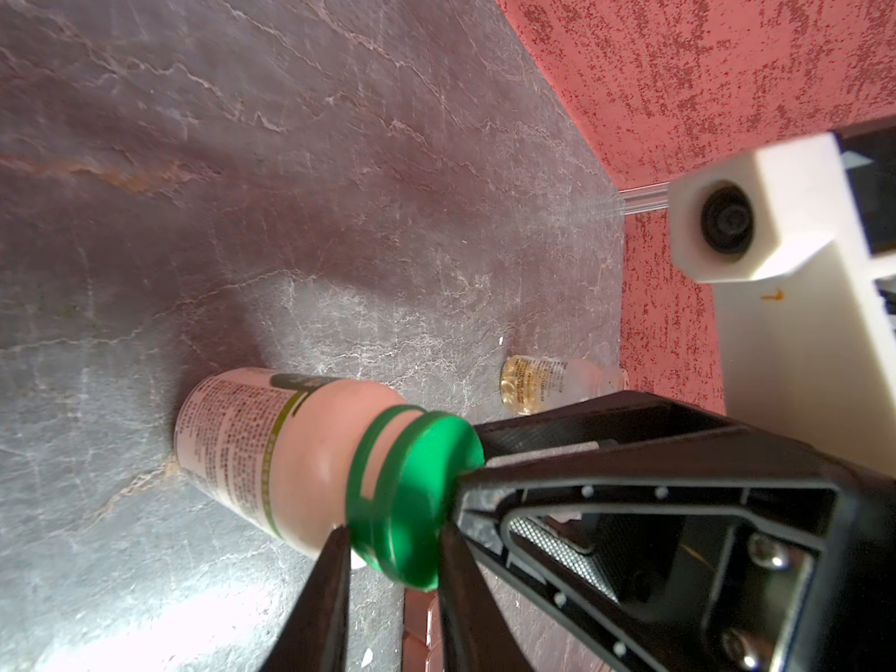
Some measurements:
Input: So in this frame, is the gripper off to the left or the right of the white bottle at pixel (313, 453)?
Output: right
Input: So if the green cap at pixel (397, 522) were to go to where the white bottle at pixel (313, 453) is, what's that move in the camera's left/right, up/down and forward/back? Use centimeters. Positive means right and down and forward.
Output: (-2.3, -0.9, +1.8)
